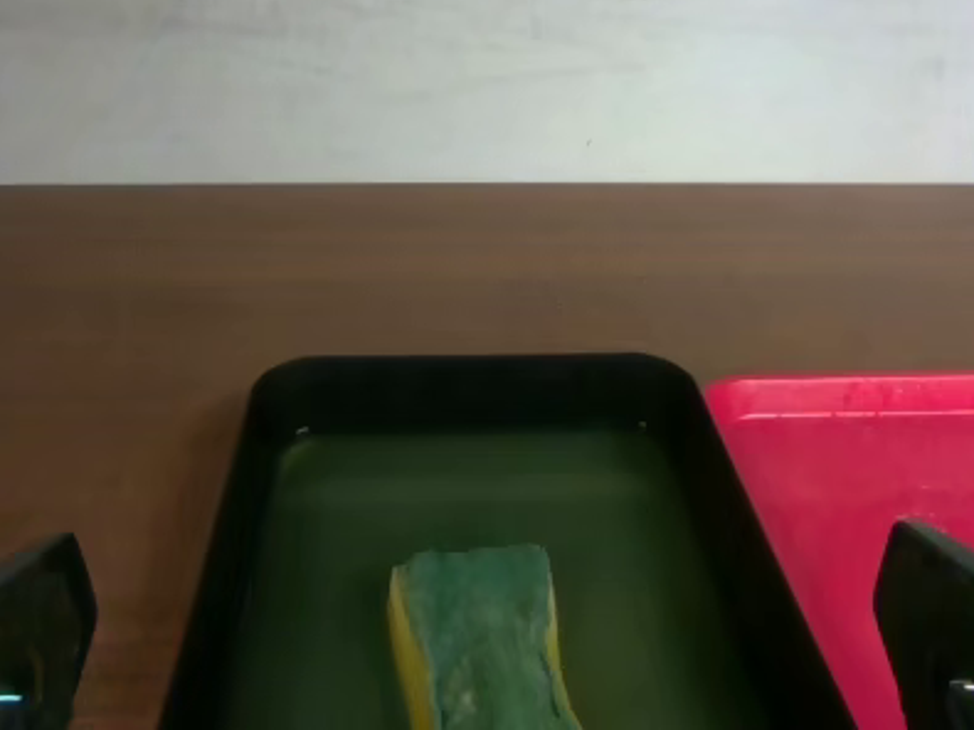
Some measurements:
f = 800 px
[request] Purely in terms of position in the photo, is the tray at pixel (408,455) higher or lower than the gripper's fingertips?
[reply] Higher.
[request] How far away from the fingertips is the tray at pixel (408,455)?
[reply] 10.5 inches.
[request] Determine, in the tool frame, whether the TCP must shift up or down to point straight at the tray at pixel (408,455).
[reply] Down.
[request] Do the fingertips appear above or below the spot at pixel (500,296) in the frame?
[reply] Below.
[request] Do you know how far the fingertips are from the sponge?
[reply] 6.8 inches.
